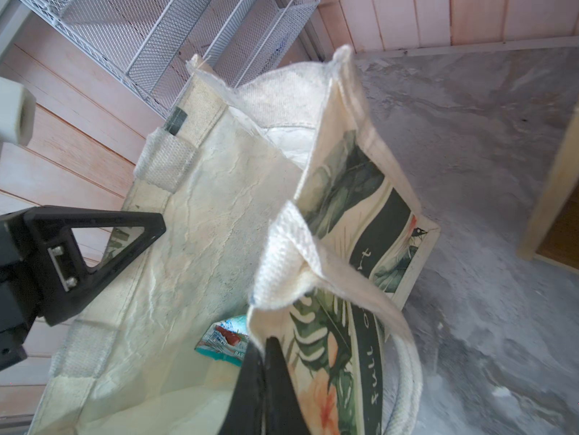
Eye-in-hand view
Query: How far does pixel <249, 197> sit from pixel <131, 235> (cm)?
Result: The distance is about 9.8 cm.
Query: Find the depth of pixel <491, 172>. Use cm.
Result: 32.4 cm, roughly.
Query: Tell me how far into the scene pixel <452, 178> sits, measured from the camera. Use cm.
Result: Around 34.3 cm.
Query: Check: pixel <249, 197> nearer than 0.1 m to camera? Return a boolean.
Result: false
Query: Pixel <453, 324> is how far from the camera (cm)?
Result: 28.6 cm, roughly.
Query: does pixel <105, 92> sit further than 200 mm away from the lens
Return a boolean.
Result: true
